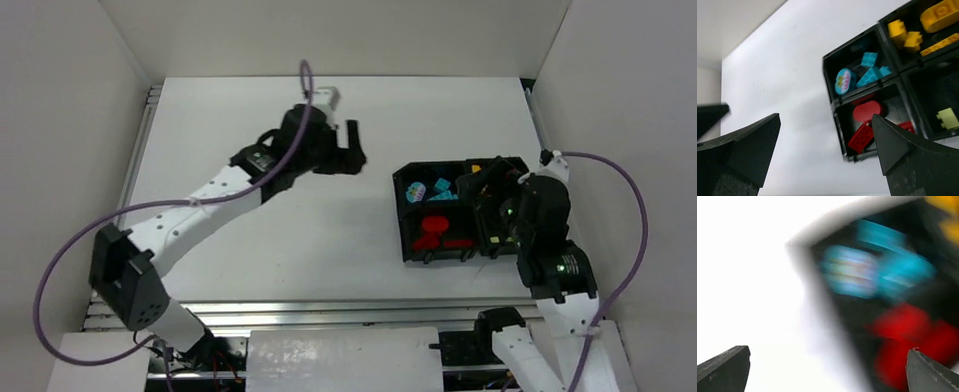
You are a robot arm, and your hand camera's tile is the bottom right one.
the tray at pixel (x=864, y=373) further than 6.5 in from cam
yes

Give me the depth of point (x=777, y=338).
around 36.2 cm

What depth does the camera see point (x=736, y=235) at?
around 36.8 cm

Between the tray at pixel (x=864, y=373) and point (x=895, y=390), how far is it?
around 4.7 cm

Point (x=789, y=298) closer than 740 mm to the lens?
yes

